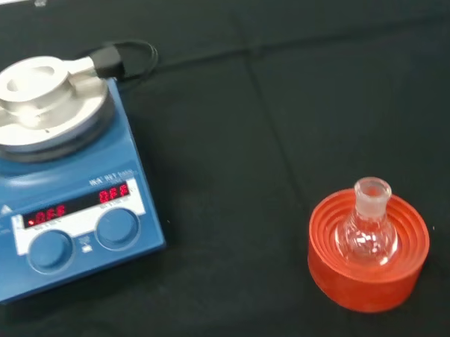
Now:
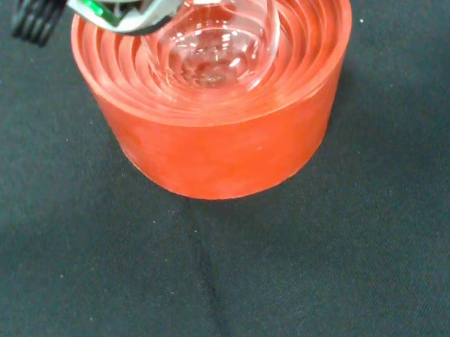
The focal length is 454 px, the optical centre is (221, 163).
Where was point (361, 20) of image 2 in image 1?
[433, 227]
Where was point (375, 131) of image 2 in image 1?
[440, 288]
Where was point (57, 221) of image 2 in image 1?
[287, 311]
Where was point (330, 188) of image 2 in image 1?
[417, 314]
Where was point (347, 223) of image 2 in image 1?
[424, 331]
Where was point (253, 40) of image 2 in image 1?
[385, 245]
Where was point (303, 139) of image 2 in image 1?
[406, 290]
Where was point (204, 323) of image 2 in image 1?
out of view
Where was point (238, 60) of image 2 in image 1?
[378, 252]
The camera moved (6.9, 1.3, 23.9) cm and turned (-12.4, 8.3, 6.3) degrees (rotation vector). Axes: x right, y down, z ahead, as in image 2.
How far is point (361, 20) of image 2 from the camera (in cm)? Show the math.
Same point in image 1: (433, 227)
Lens distortion: small
Without the rotation = (433, 227) rotated by (12.4, -8.3, -6.3) degrees = (357, 109)
Shift in y = 109 − 20 = 89 px
Pixels from centre = 109 − 163 = -54 px
Depth = (focal length × move down − pixels from centre × move ahead) ÷ shift = (454 × 1.3 − (-54) × 23.9) ÷ 89 = (590.2 − (-1290.6)) ÷ 89 = 1880.8 ÷ 89 = 21.1 cm
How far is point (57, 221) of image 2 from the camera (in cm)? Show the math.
Same point in image 1: (287, 311)
Lens distortion: small
Without the rotation = (287, 311) rotated by (12.4, -8.3, -6.3) degrees = (229, 203)
Shift in x = 229 − 57 = 172 px
Pixels from centre = 229 − 221 = 8 px
Depth = (focal length × move right − pixels from centre × move ahead) ÷ shift = (454 × 6.9 − 8 × 23.9) ÷ 172 = (3132.6 − 191.2) ÷ 172 = 2941.4 ÷ 172 = 17.1 cm
